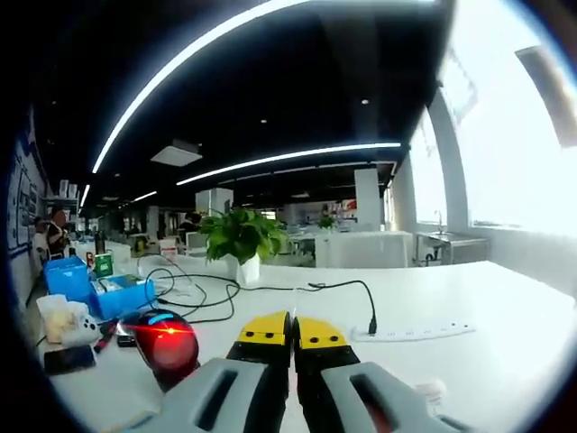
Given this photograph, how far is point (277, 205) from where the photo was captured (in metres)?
4.98

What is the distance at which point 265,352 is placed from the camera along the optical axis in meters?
0.07

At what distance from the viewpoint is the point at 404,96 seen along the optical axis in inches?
82.01

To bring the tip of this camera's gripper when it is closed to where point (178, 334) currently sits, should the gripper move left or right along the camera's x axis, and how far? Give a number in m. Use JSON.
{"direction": "left", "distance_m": 0.162}

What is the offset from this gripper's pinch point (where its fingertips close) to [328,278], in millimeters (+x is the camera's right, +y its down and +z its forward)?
(109, 177, 641)

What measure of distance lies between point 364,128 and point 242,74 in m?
2.34

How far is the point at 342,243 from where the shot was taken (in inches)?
41.60

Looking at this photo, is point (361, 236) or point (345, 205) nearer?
point (361, 236)

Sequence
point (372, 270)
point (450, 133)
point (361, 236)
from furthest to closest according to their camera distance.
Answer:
point (450, 133)
point (361, 236)
point (372, 270)

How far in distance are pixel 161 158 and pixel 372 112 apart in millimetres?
4173

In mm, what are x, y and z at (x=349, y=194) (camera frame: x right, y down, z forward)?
(1309, -741, 4894)

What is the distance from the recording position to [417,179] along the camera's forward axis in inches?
126.94

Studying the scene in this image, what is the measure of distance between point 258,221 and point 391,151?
14.327ft

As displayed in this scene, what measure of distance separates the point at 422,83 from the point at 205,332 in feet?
10.62

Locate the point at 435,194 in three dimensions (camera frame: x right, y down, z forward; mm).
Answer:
(2098, -436, 2407)

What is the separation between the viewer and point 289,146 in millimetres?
3736

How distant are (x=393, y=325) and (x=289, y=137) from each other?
3580mm

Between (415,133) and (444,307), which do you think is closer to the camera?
(444,307)

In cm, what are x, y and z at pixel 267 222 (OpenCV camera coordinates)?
(-12.6, -0.1, 74.2)

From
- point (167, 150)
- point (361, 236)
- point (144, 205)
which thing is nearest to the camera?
point (361, 236)

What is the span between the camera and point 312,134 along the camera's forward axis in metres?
3.33

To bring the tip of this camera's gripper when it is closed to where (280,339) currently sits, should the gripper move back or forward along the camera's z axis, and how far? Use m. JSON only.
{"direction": "back", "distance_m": 0.051}

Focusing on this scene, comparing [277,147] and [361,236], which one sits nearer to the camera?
[361,236]

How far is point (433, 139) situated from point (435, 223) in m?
1.28

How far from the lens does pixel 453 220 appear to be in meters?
1.78

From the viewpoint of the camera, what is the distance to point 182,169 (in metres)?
4.03

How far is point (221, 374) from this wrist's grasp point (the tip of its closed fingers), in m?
0.09
